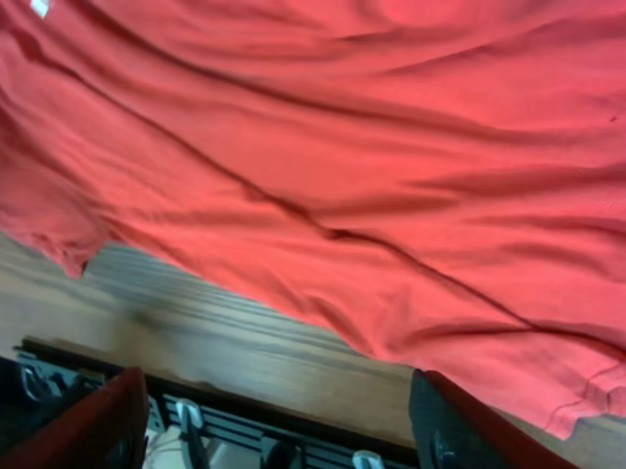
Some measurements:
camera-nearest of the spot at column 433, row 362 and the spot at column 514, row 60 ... the spot at column 514, row 60
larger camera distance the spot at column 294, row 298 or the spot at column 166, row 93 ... the spot at column 294, row 298
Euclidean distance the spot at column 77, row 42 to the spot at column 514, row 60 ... 302 mm
